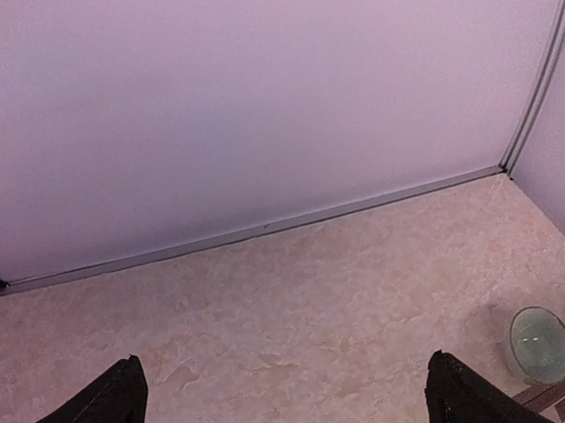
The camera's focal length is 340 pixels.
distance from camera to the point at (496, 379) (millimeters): 368
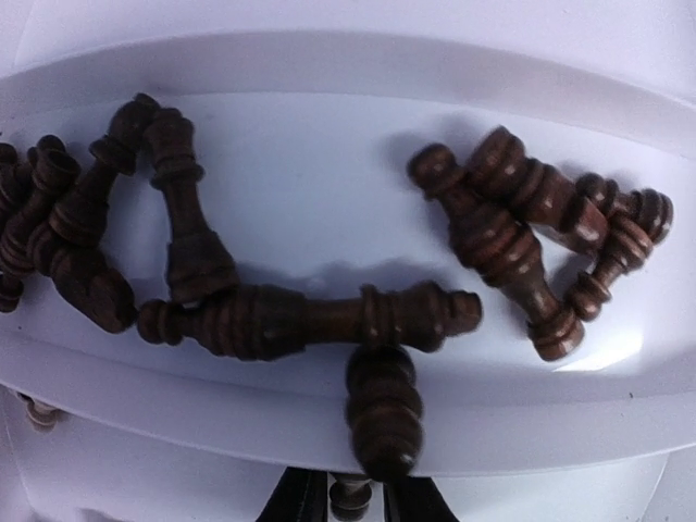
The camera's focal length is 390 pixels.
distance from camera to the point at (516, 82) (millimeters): 86
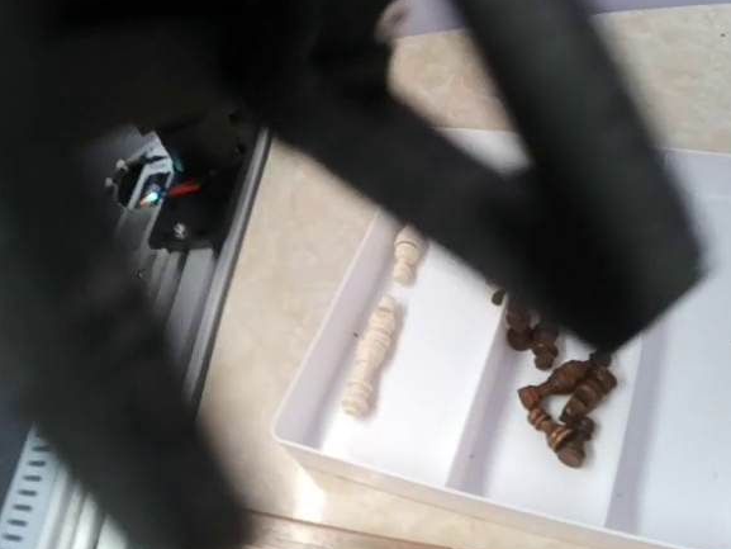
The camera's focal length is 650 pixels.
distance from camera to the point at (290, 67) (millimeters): 101
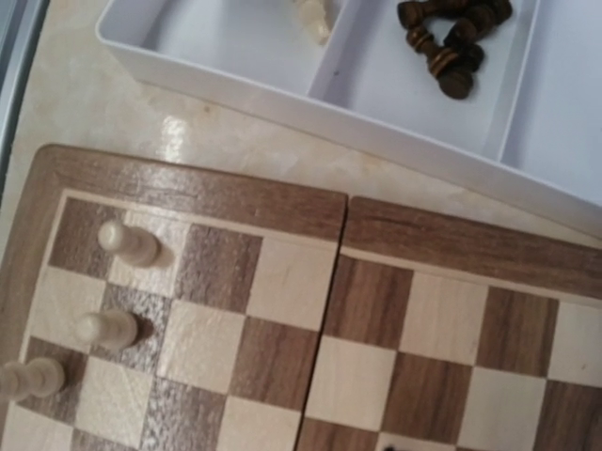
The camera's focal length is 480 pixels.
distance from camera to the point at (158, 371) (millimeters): 178
